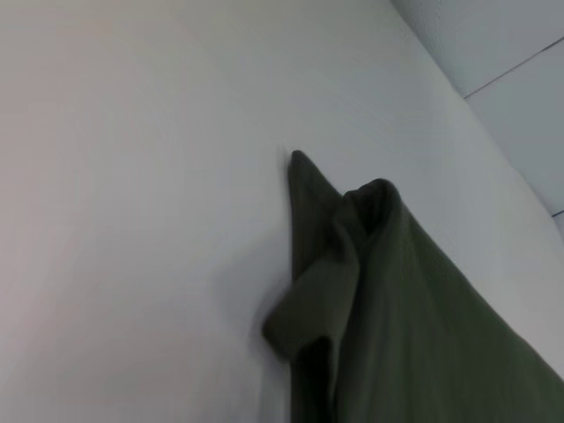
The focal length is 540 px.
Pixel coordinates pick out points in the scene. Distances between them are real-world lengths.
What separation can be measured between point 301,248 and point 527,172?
87.9cm

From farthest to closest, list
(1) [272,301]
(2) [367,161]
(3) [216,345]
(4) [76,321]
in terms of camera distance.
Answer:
(2) [367,161] > (1) [272,301] > (3) [216,345] > (4) [76,321]

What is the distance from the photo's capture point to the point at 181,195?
9.19 inches

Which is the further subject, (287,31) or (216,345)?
(287,31)

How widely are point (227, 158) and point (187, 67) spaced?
0.056 m

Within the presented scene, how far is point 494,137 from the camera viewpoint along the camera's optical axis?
983mm

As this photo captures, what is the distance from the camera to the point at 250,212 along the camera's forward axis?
269 mm

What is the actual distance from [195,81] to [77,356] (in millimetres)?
171

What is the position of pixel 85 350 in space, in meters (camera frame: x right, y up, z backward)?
(-0.058, -0.041, -0.163)

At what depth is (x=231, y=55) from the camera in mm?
337

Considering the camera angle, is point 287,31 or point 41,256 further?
point 287,31

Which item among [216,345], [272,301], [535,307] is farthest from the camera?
[535,307]

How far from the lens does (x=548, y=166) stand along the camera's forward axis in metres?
1.018

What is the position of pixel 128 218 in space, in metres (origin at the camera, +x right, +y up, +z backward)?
(-0.056, -0.001, -0.203)

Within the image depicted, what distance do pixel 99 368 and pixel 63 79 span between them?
11.4cm

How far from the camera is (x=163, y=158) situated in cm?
23.6

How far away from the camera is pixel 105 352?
16.9 centimetres

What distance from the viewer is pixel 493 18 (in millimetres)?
844

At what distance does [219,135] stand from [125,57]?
0.060 meters

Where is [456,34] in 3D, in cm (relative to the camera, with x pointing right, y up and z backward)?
(28.9, 28.8, -86.5)

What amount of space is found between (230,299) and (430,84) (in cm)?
64.9

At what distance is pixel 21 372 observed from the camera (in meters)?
0.146
